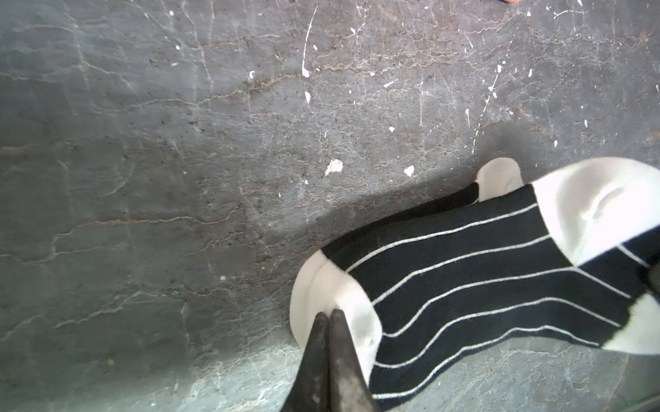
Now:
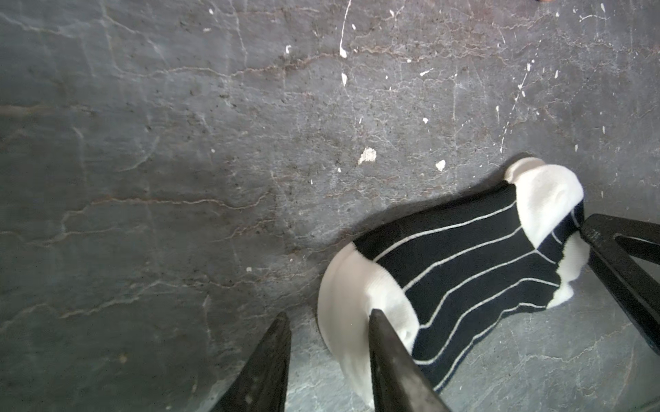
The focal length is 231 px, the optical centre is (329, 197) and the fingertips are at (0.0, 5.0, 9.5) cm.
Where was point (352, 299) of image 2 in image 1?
[324, 305]
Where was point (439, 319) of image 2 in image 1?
[416, 327]
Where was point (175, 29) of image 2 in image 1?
[146, 67]
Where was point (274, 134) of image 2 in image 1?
[241, 153]
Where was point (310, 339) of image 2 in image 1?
[284, 340]
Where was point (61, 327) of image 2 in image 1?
[55, 335]
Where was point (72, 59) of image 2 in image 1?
[55, 101]
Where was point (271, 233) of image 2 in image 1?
[242, 244]
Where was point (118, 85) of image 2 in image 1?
[96, 121]
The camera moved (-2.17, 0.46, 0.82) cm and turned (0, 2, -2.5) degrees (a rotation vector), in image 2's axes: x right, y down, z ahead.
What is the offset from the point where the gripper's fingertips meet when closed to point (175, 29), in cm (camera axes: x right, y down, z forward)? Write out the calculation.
Match in image 1: (146, 67)
Lens distortion: small
Corrected for the turn = (146, 67) rotated by (0, -2, 2.5) degrees = (139, 55)
Shift in x = 139 - 175 = -36 px
Pixels from centre = 139 - 329 = -190 px
Depth = (focal length * move right - pixels from centre * move ahead) / shift = (231 * (-2.17) - (-190) * 0.82) / (-36) = (-501.27 - (-155.8)) / (-36) = -345.47 / (-36) = 9.6 cm
Right of the camera ~ -6.4 cm
Down from the camera ~ -6.5 cm
From the fingertips = (right, down, depth) - fingertips = (-6.4, -6.5, 9.6) - (0.0, 5.0, 9.5) = (-6.4, -11.5, 0.1) cm
If I closed now, would that point be between the fingertips? no
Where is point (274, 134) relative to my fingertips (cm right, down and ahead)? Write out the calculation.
Match in image 1: (241, 153)
Lens distortion: small
Corrected for the turn = (241, 153) rotated by (0, -2, 2.5) degrees = (234, 148)
Shift in x = 234 - 274 = -40 px
Pixels from centre = 234 - 329 = -95 px
Depth = (focal length * move right - pixels from centre * move ahead) / shift = (231 * (-2.17) - (-95) * 0.82) / (-40) = (-501.27 - (-77.9)) / (-40) = -423.37 / (-40) = 10.6 cm
Right of the camera ~ -2.5 cm
Down from the camera ~ -2.7 cm
From the fingertips = (right, down, depth) - fingertips = (-2.5, -2.7, 10.6) - (0.0, 5.0, 9.5) = (-2.5, -7.7, 1.1) cm
If I closed now, would that point be between the fingertips? no
